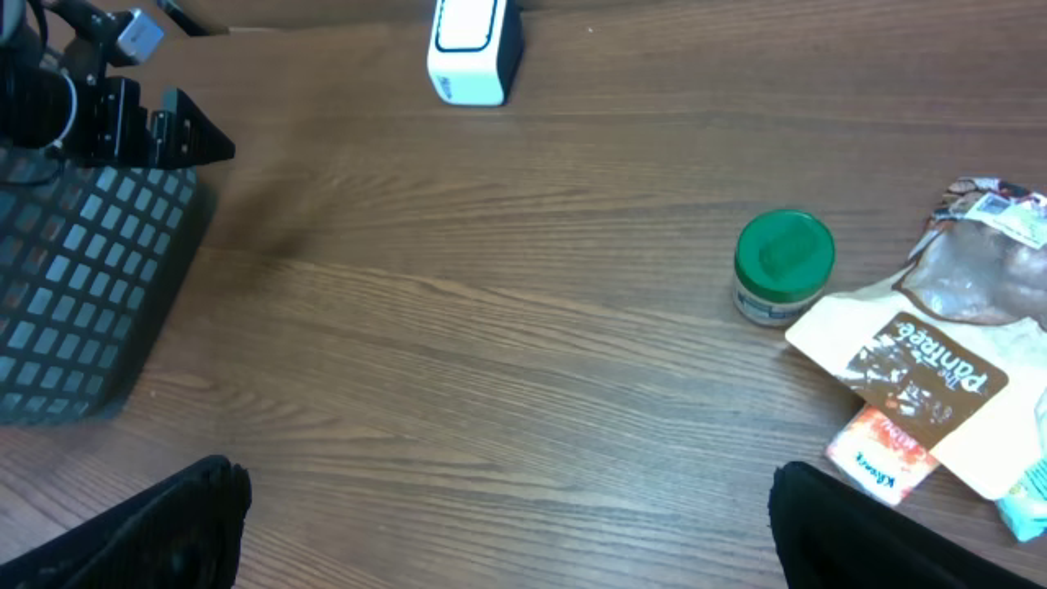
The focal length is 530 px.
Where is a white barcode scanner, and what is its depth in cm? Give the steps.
Location: (478, 30)
Opposite edges: (429, 53), (521, 53)
Apparent size = 521 - 429 = 92 px
Physical size ≈ 10.6 cm
Depth = focal length · physical size / apparent size = 530 · 10.6 / 92 = 61.1 cm
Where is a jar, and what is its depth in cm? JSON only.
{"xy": [787, 247], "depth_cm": 37.6}
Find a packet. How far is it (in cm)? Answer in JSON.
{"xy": [928, 341], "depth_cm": 34.6}
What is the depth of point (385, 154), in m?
0.658
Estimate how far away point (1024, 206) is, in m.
0.387
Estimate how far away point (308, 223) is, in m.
0.657
